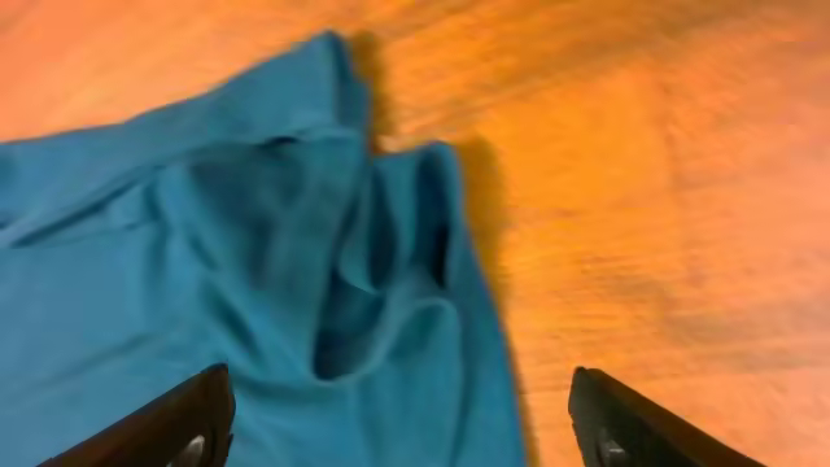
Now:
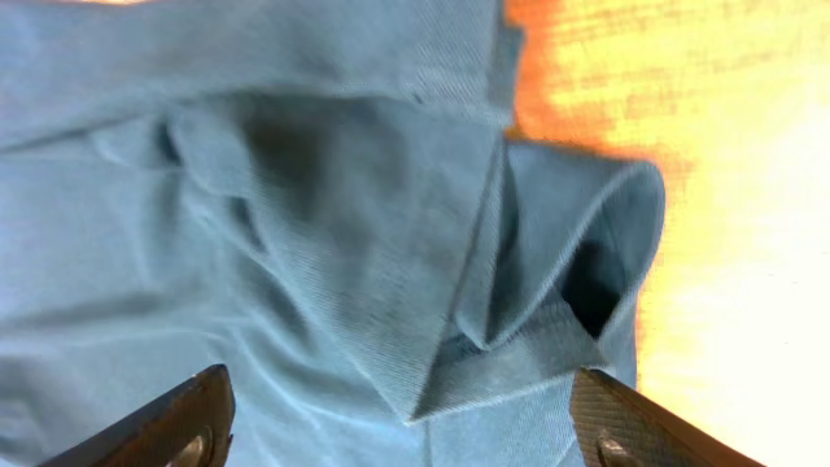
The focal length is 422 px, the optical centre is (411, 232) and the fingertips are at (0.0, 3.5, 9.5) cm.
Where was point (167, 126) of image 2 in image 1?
[155, 187]
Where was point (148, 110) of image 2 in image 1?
[143, 177]
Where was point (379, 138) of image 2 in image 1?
[285, 167]
